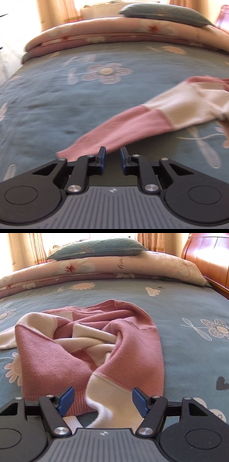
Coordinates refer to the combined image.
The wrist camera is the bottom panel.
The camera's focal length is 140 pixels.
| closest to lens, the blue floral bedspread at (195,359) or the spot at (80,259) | blue floral bedspread at (195,359) |
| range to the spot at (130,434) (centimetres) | 5.2 |
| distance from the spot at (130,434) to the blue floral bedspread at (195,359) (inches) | 11.2 |
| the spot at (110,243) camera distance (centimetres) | 77.9 |
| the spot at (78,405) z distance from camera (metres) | 0.198 |
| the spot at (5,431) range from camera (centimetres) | 4.1 |
